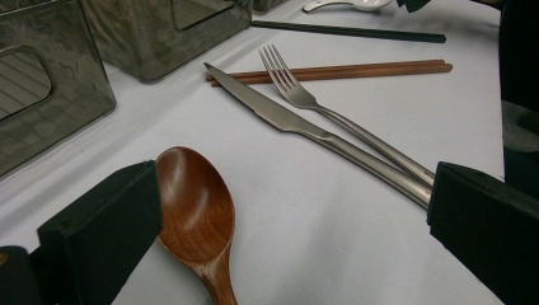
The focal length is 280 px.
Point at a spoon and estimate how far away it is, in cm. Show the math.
Location: (195, 237)
Opposite edges: (194, 152), (198, 278)
Span in the image = sqrt((198 - 194)^2 + (278 - 152)^2) = 126 px
Actual span: about 6.7 cm
Distance = focal length * actual span / span in the image = 280 * 6.7 / 126 = 14.9 cm
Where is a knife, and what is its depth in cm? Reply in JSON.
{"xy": [272, 112], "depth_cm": 20.9}
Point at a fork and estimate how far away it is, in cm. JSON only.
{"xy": [296, 95], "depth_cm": 22.9}
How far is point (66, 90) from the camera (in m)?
0.161
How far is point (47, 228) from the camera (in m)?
0.052
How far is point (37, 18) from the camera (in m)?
0.133
